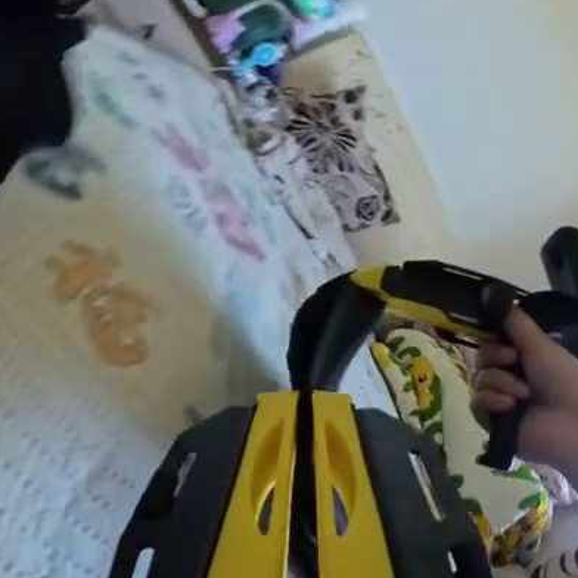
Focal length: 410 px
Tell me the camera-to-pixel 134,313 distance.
Estimated at 0.214 m.
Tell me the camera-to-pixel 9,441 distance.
Estimated at 0.109 m.
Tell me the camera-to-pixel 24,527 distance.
Estimated at 0.095 m.
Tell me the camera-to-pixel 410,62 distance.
Estimated at 1.624 m.
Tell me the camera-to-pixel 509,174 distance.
Estimated at 1.762 m.
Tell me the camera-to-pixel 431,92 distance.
Estimated at 1.660 m.
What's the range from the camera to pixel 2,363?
The depth is 0.123 m.
